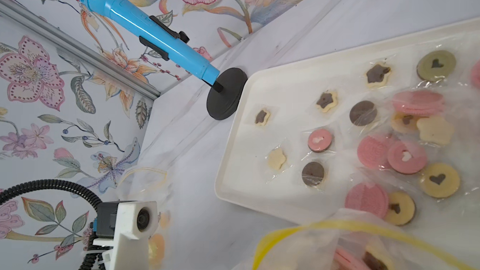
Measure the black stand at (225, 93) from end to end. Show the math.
True size ≈ 11.0 cm
Edge pixels: (216, 119), (234, 68)
Size in pixels = sqrt((234 - 216)^2 + (119 - 68)^2) = 54 px
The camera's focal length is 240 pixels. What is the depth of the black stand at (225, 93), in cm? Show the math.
Depth = focal length * true size / size in pixels = 240 * 11.0 / 54 = 48.9 cm
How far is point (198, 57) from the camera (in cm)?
37.3
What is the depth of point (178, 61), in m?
0.371
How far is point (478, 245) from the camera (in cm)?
18.9
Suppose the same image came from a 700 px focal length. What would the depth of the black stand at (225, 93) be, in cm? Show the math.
Depth = focal length * true size / size in pixels = 700 * 11.0 / 54 = 142.6 cm
